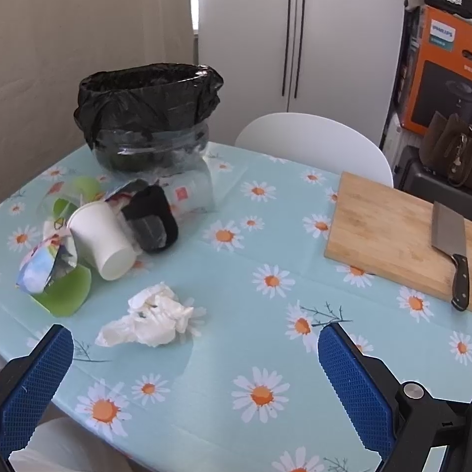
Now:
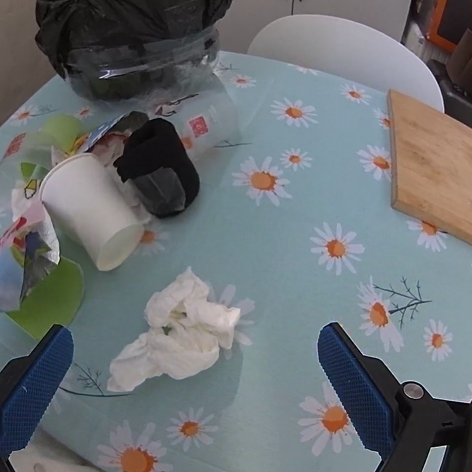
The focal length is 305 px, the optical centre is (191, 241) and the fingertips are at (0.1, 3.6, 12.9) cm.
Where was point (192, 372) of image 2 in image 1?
[154, 343]
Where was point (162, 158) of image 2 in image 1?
[153, 210]
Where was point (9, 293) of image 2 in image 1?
[38, 278]
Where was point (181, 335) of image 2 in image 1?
[150, 318]
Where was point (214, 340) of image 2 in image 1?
[172, 323]
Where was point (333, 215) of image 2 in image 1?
[273, 260]
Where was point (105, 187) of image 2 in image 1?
[114, 226]
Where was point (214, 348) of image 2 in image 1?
[171, 328]
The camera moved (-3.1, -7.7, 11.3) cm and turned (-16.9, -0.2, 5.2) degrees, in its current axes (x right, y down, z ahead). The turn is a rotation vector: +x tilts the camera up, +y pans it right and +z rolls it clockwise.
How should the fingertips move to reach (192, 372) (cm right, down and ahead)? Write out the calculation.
Match in image 1: (154, 343)
Lens distortion: small
With the camera's turn undone = (154, 343) rotated by (16.9, 0.2, -5.2) degrees = (162, 252)
Parallax in y = 252 − 372 = -120 px
Pixels from centre = 252 − 241 = 11 px
Depth = (focal length × move down − pixels from centre × move ahead) ÷ parallax = (305 × (-7.7) − 11 × 11.3) ÷ (-120) = (-2348.5 − 124.3) ÷ (-120) = -2472.8 ÷ (-120) = 20.6 cm
Right of the camera ≈ 0.1 cm
Down from the camera ≈ 9.5 cm
Offset = (right, down, depth) − fingertips = (0.1, 9.5, 20.6) − (0.1, 3.6, 12.9) = (0.0, 5.9, 7.7) cm
If I closed now, would that point be between the fingertips? no
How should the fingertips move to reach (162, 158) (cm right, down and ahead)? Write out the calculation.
Match in image 1: (153, 210)
Lens distortion: small
With the camera's turn undone = (153, 210) rotated by (16.9, 0.2, -5.2) degrees = (144, 118)
Parallax in y = 118 − 158 = -40 px
Pixels from centre = 118 − 241 = -123 px
Depth = (focal length × move down − pixels from centre × move ahead) ÷ parallax = (305 × (-7.7) − (-123) × 11.3) ÷ (-40) = (-2348.5 − (-1389.9)) ÷ (-40) = -958.6 ÷ (-40) = 24.0 cm
Right of the camera ≈ -2.4 cm
Down from the camera ≈ -6.7 cm
Offset = (right, down, depth) − fingertips = (-2.4, -6.7, 24.0) − (0.1, 3.6, 12.9) = (-2.5, -10.3, 11.1) cm
If I closed now, would that point be between the fingertips? no
